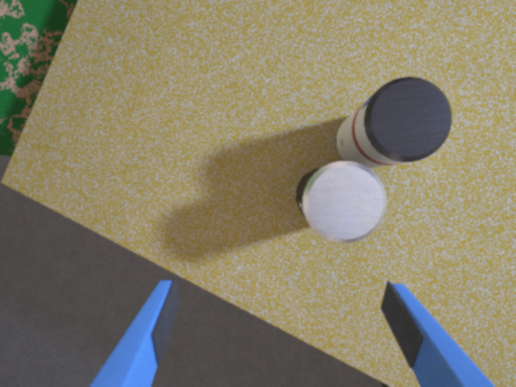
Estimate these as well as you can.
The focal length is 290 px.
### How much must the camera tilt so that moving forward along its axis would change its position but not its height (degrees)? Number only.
85

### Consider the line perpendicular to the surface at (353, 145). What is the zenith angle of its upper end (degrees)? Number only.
90

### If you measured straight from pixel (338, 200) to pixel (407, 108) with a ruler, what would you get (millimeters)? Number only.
87

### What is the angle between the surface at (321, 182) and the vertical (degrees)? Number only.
89

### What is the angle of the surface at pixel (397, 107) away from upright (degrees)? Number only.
90

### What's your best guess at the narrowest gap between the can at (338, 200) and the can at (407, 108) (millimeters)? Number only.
14

